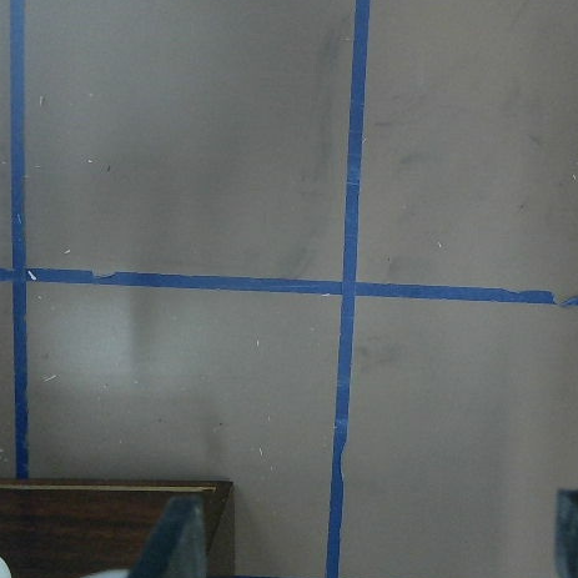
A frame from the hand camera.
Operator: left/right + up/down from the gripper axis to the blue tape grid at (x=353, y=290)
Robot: It's 0.2 cm right and 3.3 cm up.
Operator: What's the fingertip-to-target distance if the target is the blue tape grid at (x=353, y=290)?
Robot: I'd put it at 27.8 cm.
